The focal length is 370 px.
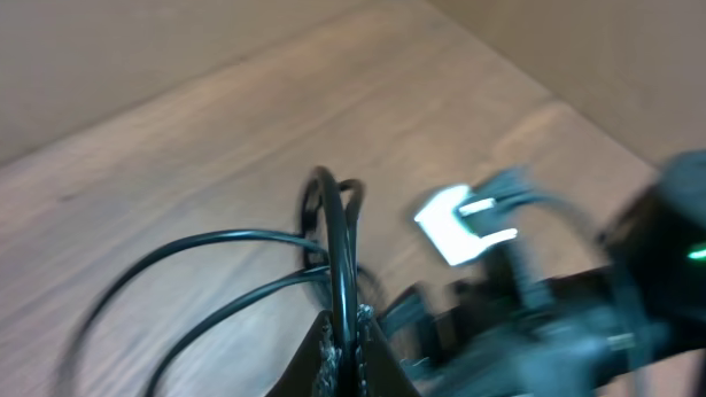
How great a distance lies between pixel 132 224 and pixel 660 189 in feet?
1.50

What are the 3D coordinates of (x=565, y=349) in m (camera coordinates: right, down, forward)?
(0.092, 0.066, 0.161)

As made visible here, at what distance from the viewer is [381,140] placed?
0.56 metres

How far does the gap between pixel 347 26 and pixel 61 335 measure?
61.8 cm

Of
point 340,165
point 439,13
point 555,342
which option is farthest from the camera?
point 439,13

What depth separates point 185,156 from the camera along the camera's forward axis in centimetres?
47.2

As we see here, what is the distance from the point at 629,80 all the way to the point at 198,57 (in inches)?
27.61

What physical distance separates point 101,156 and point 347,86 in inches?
14.14

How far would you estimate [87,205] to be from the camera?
0.41 metres

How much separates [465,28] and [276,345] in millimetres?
713

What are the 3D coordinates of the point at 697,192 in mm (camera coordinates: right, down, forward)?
(148, -3, 160)

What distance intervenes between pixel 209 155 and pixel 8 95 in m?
0.20

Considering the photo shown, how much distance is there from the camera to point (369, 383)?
0.06 meters

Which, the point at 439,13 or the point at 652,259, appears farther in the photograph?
the point at 439,13

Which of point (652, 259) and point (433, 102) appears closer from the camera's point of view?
point (652, 259)

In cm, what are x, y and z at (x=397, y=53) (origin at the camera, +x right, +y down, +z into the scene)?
(8.1, -26.5, 68.0)

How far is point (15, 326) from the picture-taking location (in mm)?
341

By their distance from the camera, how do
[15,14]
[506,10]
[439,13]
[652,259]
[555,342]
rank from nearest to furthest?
[555,342] → [652,259] → [15,14] → [506,10] → [439,13]

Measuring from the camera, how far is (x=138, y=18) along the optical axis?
41.8 centimetres

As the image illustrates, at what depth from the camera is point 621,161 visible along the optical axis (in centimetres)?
67.2

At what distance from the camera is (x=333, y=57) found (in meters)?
0.63

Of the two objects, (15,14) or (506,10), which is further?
(506,10)

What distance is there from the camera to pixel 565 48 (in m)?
0.67
